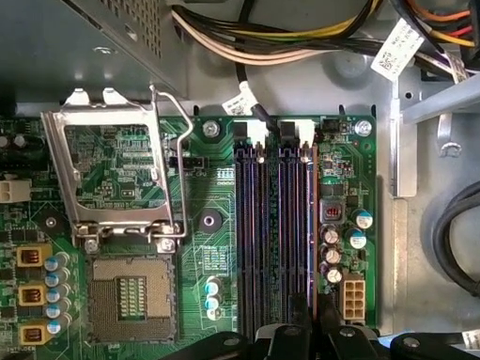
Q1. left or right: which way does the ram near 314,225 go to reach the open processor socket near 131,293?
A1. left

Q2. Would the open processor socket near 131,293 be narrow enough for fingers opened to 10 cm? Answer yes or no.
A2. yes

Q3. To bring the open processor socket near 131,293 over to the ram near 314,225, does the robot need to move it down or up in the image?
A3. up

